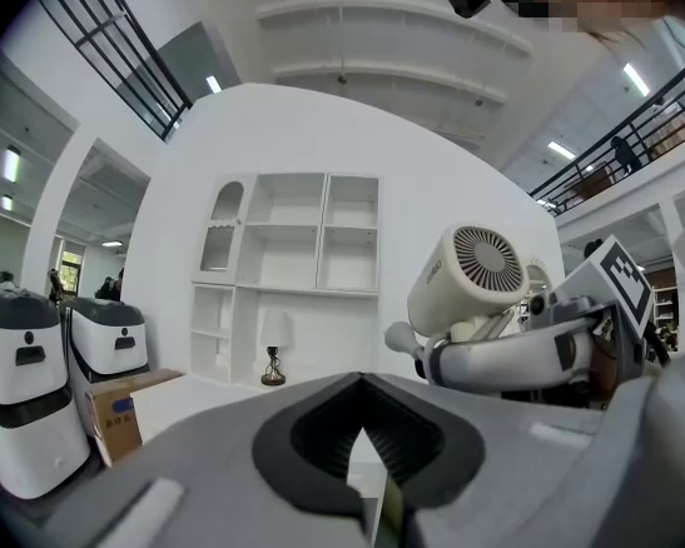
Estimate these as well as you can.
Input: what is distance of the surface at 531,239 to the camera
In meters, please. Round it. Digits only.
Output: 1.07
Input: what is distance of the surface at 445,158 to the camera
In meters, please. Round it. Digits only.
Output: 1.23
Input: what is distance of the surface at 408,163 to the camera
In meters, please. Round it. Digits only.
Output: 1.22
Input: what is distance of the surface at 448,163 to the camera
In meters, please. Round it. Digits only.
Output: 1.22
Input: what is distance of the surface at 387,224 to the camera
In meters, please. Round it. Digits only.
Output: 1.12
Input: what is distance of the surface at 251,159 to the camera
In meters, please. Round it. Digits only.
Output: 1.27
